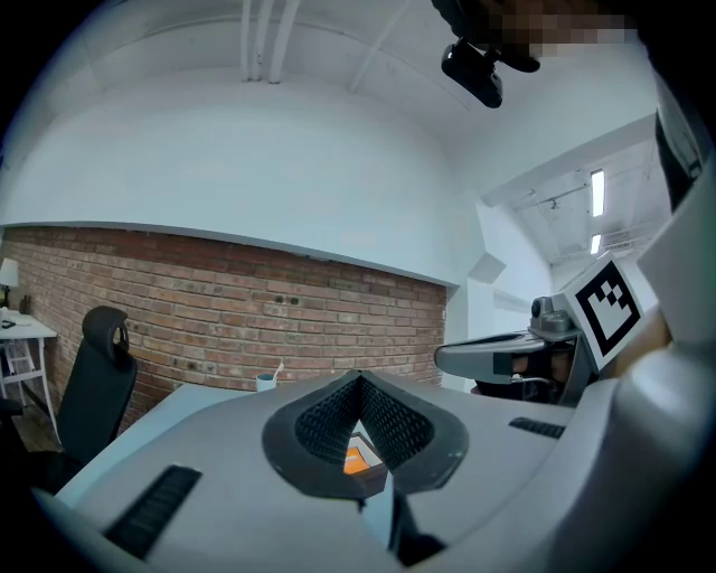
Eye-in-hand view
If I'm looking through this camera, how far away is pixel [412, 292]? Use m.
1.089 m

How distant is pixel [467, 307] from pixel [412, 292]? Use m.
0.414 m

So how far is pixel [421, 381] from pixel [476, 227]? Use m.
1.145 m

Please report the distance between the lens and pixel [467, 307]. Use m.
1.055 m

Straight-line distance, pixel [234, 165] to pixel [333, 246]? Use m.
0.643 m

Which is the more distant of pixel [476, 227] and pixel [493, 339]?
pixel [476, 227]

